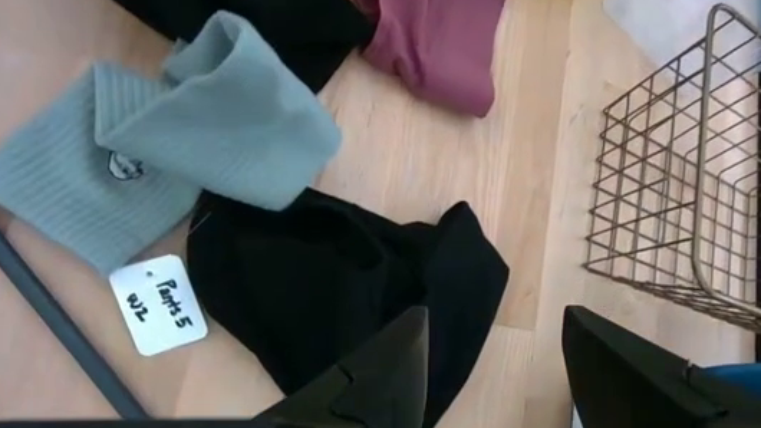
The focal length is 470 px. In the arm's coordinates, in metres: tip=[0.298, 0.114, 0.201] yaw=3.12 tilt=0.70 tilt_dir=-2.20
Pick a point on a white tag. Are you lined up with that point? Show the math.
White tag: pixel (151, 285)
Spot straight below the gripper: (340, 330)
Gap right in the picture ≈ -0.095 m
Gap up in the picture ≈ 0.023 m
Picture right, in the arm's axes = (cos(yaw), sin(yaw)) = (cos(3.12), sin(3.12)) = (-1.000, 0.022)
Picture up, in the arm's axes = (-sin(yaw), cos(yaw)) = (-0.022, -1.000)
Move = gap right × picture right + gap up × picture up = -0.095 × (-1.000, 0.022) + 0.023 × (-0.022, -1.000) = (0.094, -0.025) m
Target = tip + move = (0.298, 0.114) + (0.094, -0.025) = (0.392, 0.089) m
Length of the move = √(0.094² + (-0.025)²) = 0.097 m
Lined up (within 0.02 m)? 0.097 ≥ 0.02, so no
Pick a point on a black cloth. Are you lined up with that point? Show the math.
Black cloth: pixel (307, 272)
Spot straight below the gripper: (340, 330)
Gap right in the picture ≈ -0.019 m
Gap up in the picture ≈ 0.031 m
Picture right, in the arm's axes = (cos(yaw), sin(yaw)) = (cos(3.12), sin(3.12)) = (-1.000, 0.022)
Picture up, in the arm's axes = (-sin(yaw), cos(yaw)) = (-0.022, -1.000)
Move = gap right × picture right + gap up × picture up = -0.019 × (-1.000, 0.022) + 0.031 × (-0.022, -1.000) = (0.018, -0.031) m
Target = tip + move = (0.298, 0.114) + (0.018, -0.031) = (0.316, 0.083) m
Length of the move = √(0.018² + (-0.031)²) = 0.036 m
Lined up (within 0.02 m)? 0.036 ≥ 0.02, so no
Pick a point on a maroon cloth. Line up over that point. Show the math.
Maroon cloth: pixel (432, 46)
Spot straight below the gripper: (340, 330)
Gap right in the picture ≈ 0.063 m
Gap up in the picture ≈ 0.202 m
Picture right, in the arm's axes = (cos(yaw), sin(yaw)) = (cos(3.12), sin(3.12)) = (-1.000, 0.022)
Picture up, in the arm's axes = (-sin(yaw), cos(yaw)) = (-0.022, -1.000)
Move = gap right × picture right + gap up × picture up = 0.063 × (-1.000, 0.022) + 0.202 × (-0.022, -1.000) = (-0.067, -0.201) m
Target = tip + move = (0.298, 0.114) + (-0.067, -0.201) = (0.231, -0.087) m
Length of the move = √((-0.067)² + (-0.201)²) = 0.212 m
Lined up before moving (within 0.02 m)? 0.212 ≥ 0.02, so no
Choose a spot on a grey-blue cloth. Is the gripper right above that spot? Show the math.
Grey-blue cloth: pixel (221, 128)
Spot straight below the gripper: (340, 330)
Gap right in the picture ≈ -0.066 m
Gap up in the picture ≈ 0.093 m
Picture right, in the arm's axes = (cos(yaw), sin(yaw)) = (cos(3.12), sin(3.12)) = (-1.000, 0.022)
Picture up, in the arm's axes = (-sin(yaw), cos(yaw)) = (-0.022, -1.000)
Move = gap right × picture right + gap up × picture up = -0.066 × (-1.000, 0.022) + 0.093 × (-0.022, -1.000) = (0.064, -0.094) m
Target = tip + move = (0.298, 0.114) + (0.064, -0.094) = (0.362, 0.020) m
Length of the move = √(0.064² + (-0.094)²) = 0.114 m
Lined up (within 0.02 m)? 0.114 ≥ 0.02, so no
